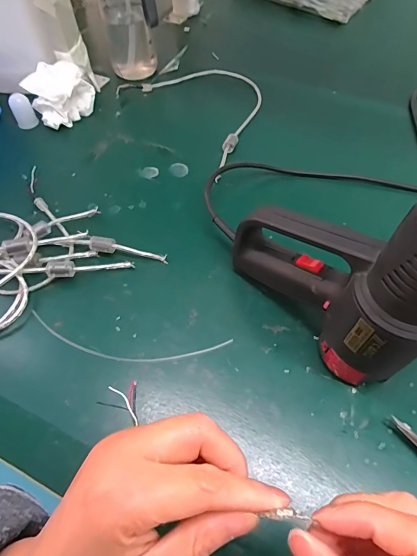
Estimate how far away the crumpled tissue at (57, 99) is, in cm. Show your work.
Edge pixels: (40, 62), (78, 120)
Physical size ≈ 10.2 cm
Size in pixels = √((78 − 40)² + (120 − 62)²) = 69 px
Focal length ≈ 360 px
Distance = focal length × physical size ÷ size in pixels = 360 × 10.2 ÷ 69 = 53.2 cm
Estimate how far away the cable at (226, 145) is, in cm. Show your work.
Edge pixels: (117, 86), (226, 161)
Physical size ≈ 19.8 cm
Size in pixels = √((226 − 117)² + (161 − 86)²) = 132 px
Distance = focal length × physical size ÷ size in pixels = 360 × 19.8 ÷ 132 = 54.0 cm
